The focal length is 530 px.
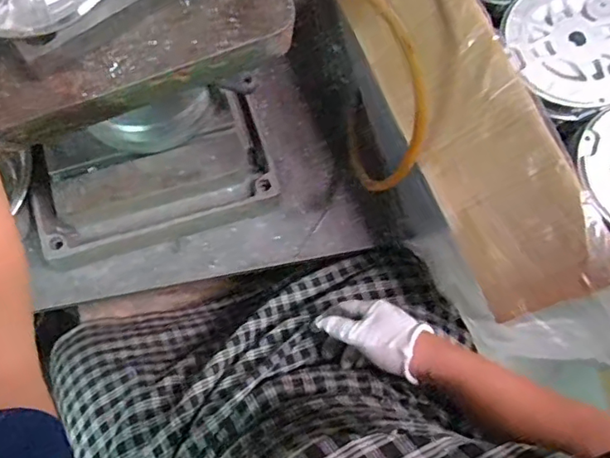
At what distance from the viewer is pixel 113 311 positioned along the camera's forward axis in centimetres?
91.1

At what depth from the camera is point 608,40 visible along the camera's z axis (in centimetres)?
57.5

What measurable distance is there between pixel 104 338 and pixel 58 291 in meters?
0.111

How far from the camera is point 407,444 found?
1.134 ft

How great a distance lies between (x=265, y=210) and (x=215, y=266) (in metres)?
0.100

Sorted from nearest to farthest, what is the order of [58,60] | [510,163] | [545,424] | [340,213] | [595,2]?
[58,60]
[545,424]
[510,163]
[595,2]
[340,213]

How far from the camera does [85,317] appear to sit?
0.891m

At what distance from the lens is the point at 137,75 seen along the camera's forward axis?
1.279 ft

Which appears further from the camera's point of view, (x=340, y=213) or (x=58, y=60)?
(x=340, y=213)

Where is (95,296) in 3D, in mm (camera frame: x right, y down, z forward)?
(-266, 85, 637)

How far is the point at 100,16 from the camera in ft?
1.238

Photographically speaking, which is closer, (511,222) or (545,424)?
(545,424)

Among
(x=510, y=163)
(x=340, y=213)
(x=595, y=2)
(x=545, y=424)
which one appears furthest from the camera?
(x=340, y=213)

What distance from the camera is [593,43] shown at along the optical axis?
0.573 m

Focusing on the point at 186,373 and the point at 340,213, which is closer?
the point at 186,373

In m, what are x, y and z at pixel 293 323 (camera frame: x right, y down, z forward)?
(-0.018, 0.116, 0.651)

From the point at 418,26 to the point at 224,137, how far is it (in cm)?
24.2

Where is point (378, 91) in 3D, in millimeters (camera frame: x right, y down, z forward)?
(79, -158, 646)

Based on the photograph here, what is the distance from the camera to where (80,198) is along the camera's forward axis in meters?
0.586

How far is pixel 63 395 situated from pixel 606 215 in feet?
2.025

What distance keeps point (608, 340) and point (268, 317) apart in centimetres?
35.5

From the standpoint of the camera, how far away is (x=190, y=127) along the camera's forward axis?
2.011 feet
